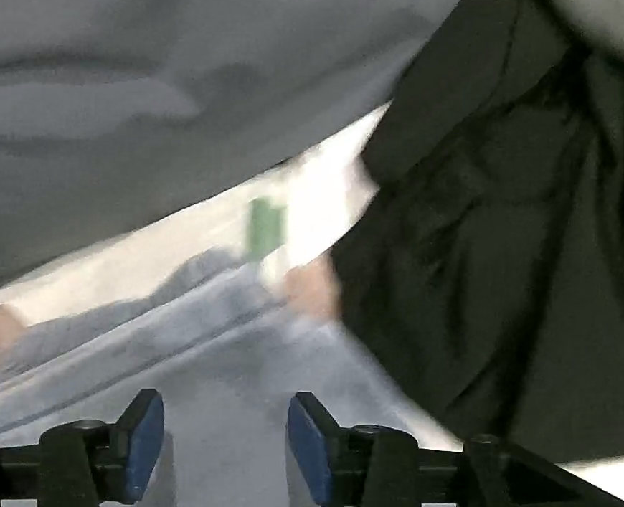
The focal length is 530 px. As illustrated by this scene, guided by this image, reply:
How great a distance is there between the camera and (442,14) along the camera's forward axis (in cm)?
28.7

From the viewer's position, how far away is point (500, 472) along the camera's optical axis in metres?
0.081

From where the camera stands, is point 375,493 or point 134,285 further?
point 134,285

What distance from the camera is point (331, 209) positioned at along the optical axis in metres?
0.325

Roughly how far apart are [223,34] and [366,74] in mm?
89

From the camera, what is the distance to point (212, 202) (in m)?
0.351

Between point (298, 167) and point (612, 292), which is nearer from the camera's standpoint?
point (612, 292)

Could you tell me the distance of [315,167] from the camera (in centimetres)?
34.2

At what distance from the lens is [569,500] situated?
0.068 m

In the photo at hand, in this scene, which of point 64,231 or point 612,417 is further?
point 64,231

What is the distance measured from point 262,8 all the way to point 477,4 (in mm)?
129

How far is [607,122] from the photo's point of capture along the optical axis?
0.247 metres

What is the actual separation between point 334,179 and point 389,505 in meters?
0.276

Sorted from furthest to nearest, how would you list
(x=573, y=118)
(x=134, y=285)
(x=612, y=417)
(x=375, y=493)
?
1. (x=134, y=285)
2. (x=573, y=118)
3. (x=612, y=417)
4. (x=375, y=493)

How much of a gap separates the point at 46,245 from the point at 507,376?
283 millimetres

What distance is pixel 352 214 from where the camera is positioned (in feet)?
1.046

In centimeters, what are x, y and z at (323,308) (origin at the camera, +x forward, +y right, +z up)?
(28.5, 0.6, -2.9)

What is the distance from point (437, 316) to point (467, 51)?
153 millimetres

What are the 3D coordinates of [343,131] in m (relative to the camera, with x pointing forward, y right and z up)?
(0.338, 0.021, 0.079)

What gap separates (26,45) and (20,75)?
19 millimetres

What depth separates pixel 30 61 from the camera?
243mm

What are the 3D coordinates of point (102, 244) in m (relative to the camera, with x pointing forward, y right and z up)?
(0.345, -0.144, 0.007)

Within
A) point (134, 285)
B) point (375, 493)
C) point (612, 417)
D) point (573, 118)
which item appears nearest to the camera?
point (375, 493)
